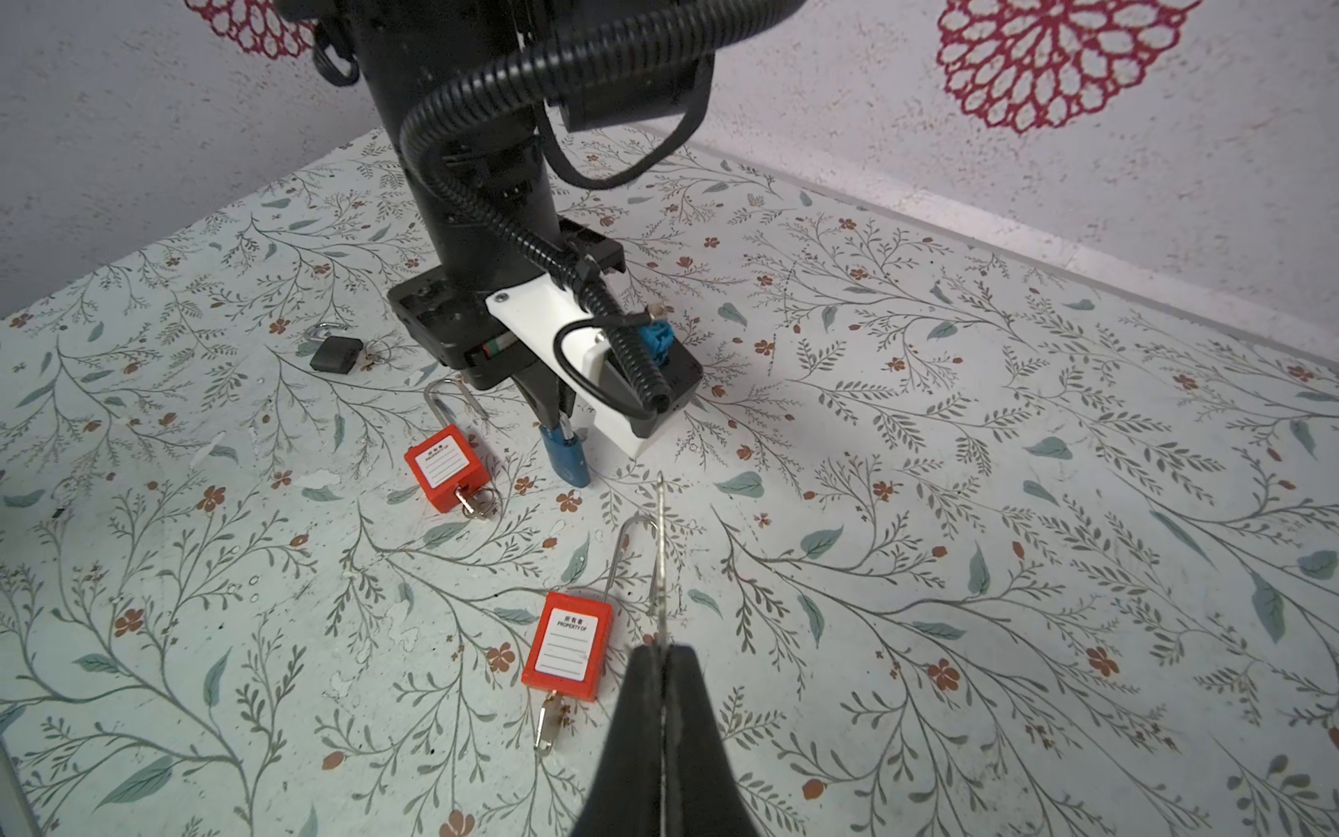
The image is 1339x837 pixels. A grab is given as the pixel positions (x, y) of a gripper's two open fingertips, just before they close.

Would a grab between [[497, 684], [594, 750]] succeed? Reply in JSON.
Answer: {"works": false, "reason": "slips"}

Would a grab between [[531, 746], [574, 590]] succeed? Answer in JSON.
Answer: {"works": true}

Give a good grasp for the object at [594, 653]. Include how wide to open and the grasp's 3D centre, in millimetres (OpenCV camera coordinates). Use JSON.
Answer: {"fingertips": [[517, 656], [621, 679]], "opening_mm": 62, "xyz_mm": [-54, 139, 264]}

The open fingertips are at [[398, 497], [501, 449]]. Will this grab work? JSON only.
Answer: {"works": true}

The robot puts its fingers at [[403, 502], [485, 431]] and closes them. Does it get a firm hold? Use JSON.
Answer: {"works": true}

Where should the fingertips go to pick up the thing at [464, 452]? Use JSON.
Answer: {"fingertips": [[418, 512], [497, 458]]}

